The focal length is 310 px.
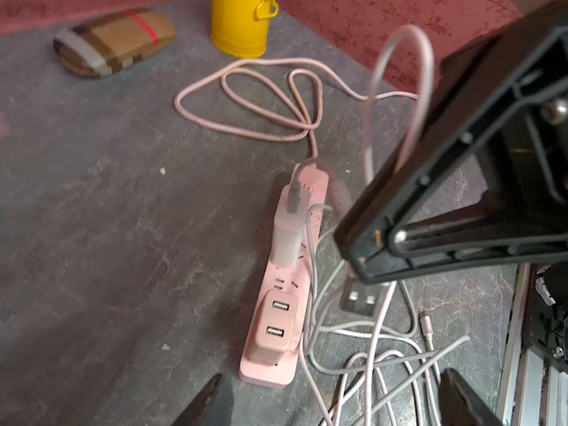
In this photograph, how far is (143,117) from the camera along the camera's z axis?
42.0 cm

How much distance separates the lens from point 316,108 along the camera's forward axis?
0.504 m

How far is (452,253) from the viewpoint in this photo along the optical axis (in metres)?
0.090

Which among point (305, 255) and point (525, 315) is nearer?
point (305, 255)

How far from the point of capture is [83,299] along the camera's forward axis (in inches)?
11.42

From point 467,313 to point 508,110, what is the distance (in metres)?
0.345

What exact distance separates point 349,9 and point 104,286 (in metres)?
0.663

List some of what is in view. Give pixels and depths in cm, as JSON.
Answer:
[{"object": "power strip", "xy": [296, 279], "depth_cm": 30.1}, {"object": "pink charger block", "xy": [275, 325], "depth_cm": 22.8}]

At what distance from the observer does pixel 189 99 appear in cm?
45.4

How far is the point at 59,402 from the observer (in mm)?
249

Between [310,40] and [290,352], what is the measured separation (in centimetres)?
57.2

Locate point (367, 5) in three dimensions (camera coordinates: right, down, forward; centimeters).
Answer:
(17.5, -40.8, 63.2)

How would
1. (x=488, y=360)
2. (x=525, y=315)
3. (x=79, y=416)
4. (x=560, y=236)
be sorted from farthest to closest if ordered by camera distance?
(x=525, y=315) > (x=488, y=360) > (x=79, y=416) > (x=560, y=236)

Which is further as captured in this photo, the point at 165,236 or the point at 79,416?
the point at 165,236

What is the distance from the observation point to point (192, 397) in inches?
10.30

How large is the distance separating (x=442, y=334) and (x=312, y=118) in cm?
33.7

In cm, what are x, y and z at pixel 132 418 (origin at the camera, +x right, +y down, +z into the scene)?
(-10.6, 13.9, 25.0)

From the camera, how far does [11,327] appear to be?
0.272 meters
